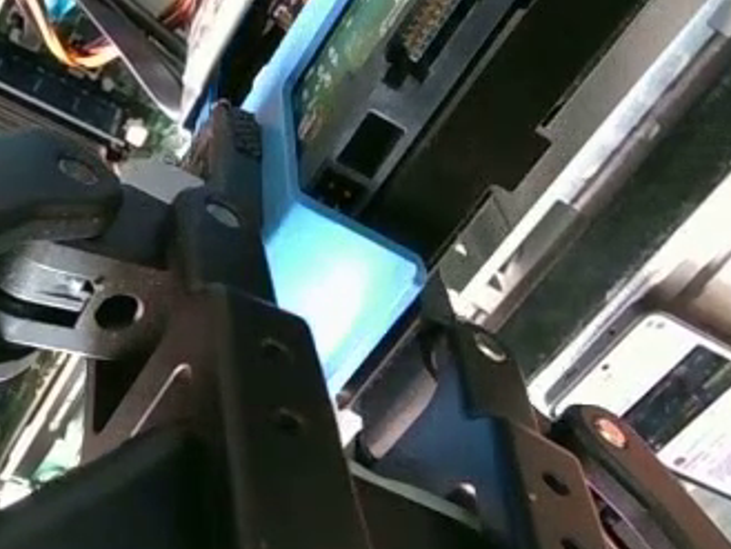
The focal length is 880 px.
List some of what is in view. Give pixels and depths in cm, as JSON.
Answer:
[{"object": "blue rail", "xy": [354, 265], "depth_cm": 13.0}]

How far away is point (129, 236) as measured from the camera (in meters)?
0.11

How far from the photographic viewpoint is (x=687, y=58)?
18.3 centimetres

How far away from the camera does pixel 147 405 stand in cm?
9.6

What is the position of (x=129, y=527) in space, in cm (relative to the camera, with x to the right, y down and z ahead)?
(-1.9, 2.0, 6.9)

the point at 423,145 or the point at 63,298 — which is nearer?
the point at 63,298

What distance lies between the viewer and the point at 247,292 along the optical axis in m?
0.10

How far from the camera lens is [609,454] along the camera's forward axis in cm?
11.7

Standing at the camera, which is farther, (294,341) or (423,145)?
(423,145)

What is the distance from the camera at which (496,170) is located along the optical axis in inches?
5.11

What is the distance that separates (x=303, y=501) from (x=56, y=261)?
0.146 feet

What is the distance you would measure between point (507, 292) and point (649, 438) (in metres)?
0.29

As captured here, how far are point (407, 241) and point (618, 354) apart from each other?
0.32 metres

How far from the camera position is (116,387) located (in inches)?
4.22

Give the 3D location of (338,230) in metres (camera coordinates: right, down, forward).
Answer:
(-0.004, -0.006, 0.127)

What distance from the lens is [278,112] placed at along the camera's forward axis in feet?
0.50

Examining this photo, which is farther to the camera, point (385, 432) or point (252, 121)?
point (252, 121)

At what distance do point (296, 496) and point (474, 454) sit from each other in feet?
0.12
